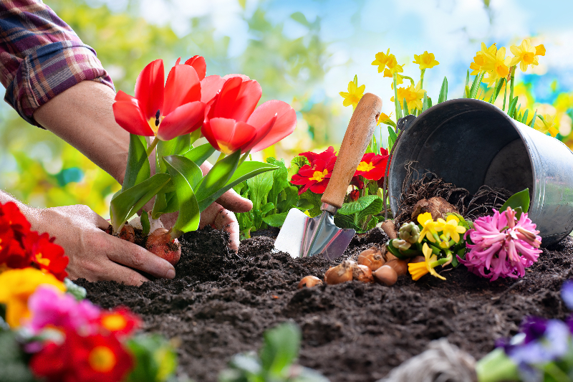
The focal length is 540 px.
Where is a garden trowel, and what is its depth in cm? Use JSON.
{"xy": [334, 193], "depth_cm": 63.9}
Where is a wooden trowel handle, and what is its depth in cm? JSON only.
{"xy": [353, 147], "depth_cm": 64.3}
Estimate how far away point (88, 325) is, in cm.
27.7
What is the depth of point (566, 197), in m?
0.56
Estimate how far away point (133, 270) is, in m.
0.51
